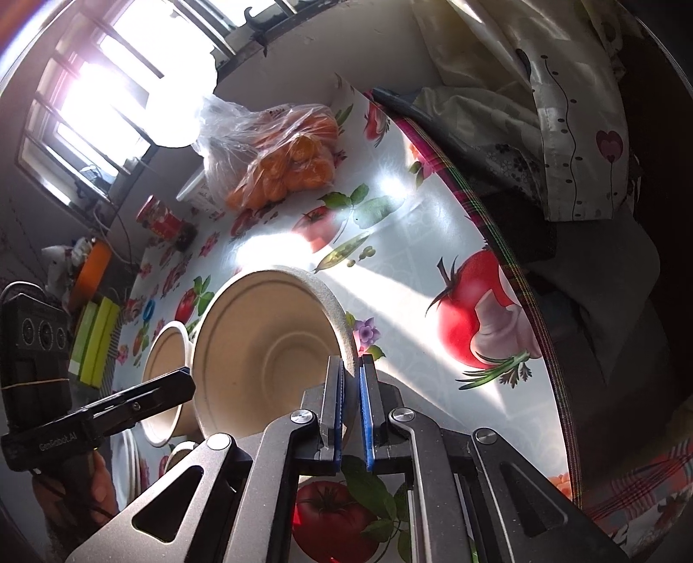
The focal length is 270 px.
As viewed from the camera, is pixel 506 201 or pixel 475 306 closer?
pixel 475 306

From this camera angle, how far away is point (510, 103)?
288 mm

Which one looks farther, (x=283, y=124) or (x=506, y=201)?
(x=506, y=201)

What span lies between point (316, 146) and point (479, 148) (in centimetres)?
27.0

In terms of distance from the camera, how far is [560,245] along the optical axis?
314mm

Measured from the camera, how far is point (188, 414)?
178 millimetres

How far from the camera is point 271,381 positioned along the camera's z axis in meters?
0.188

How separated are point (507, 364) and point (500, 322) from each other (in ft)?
0.074

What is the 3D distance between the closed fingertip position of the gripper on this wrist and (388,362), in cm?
3.9

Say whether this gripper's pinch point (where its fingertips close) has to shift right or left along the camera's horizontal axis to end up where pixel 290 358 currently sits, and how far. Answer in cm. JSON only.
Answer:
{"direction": "left", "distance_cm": 4.2}

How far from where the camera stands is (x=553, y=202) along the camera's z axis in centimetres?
26.0

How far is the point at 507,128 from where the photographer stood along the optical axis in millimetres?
279

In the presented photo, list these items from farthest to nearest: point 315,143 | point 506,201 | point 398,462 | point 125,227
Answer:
point 125,227, point 506,201, point 315,143, point 398,462

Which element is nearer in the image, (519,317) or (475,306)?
(519,317)

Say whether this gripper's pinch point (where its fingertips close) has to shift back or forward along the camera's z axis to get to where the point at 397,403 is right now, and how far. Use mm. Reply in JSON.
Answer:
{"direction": "back", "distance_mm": 38}

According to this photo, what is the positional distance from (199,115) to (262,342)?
230 millimetres

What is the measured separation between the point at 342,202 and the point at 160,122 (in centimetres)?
23.1

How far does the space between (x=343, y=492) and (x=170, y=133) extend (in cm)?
35.1

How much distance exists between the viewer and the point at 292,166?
28.5cm

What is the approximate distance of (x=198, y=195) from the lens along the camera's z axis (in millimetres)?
398

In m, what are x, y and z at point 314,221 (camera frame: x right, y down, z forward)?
(-0.033, -0.076, 0.270)

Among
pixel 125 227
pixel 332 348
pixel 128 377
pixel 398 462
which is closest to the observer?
pixel 398 462

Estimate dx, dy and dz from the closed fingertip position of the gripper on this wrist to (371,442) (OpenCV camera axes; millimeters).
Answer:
(7, 10, -55)

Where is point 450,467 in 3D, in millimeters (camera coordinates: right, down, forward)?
(28, 46, 56)

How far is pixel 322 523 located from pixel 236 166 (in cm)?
40.9

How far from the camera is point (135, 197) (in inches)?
20.83

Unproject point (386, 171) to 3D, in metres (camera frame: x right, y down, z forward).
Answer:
(0.040, -0.119, 0.237)
